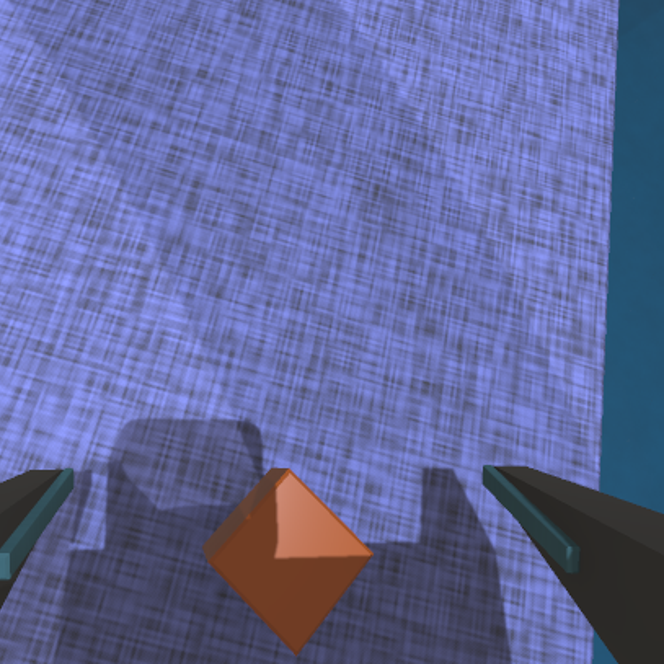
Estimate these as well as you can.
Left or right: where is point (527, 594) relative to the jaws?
Pretty sure it's right.
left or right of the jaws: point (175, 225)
Looks like left.
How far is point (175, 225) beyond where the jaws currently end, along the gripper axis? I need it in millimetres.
Still 51 millimetres.
